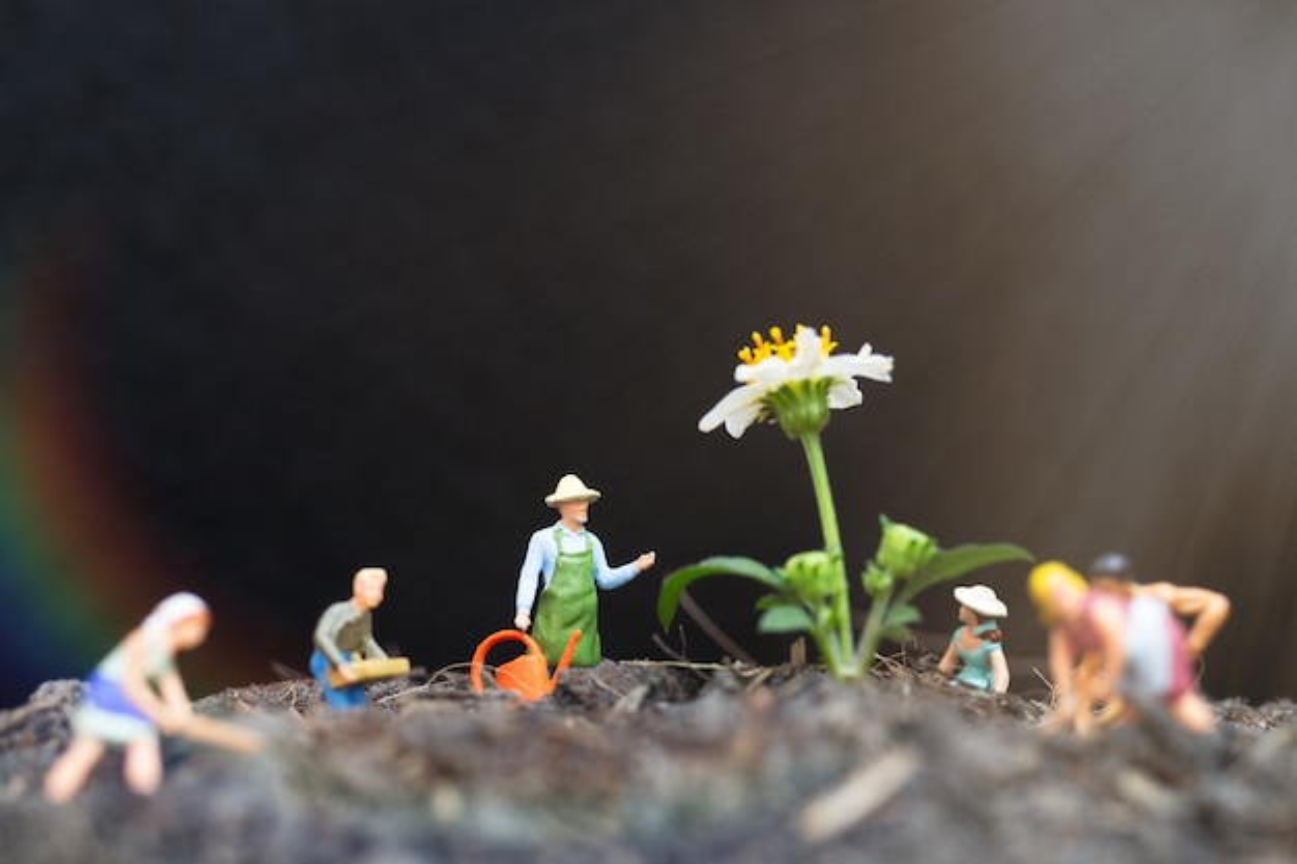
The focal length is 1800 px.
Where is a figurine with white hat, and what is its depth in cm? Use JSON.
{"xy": [568, 577], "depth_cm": 19.8}
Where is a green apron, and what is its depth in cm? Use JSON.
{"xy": [570, 606], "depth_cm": 19.7}
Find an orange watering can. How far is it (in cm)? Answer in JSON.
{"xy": [523, 666], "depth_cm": 18.3}
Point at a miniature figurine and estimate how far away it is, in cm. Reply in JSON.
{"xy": [133, 701], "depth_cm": 13.6}
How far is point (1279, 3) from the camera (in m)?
0.217
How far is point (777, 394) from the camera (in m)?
0.162
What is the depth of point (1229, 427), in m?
0.224
